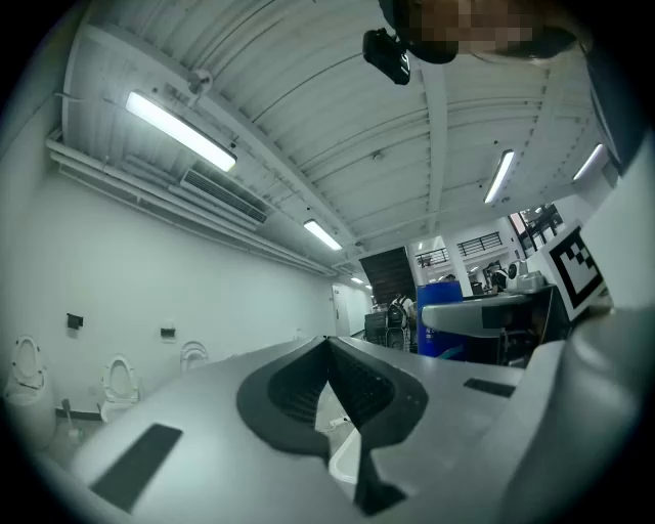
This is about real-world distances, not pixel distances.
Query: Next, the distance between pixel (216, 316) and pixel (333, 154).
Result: 2.84 m.
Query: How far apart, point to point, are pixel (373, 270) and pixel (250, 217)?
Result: 4.02 m.
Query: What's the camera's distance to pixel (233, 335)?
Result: 2.17 m.
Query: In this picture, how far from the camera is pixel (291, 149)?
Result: 1.55 m.
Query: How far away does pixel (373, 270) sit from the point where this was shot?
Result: 5.00 m.
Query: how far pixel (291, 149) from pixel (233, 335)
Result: 2.81 m.
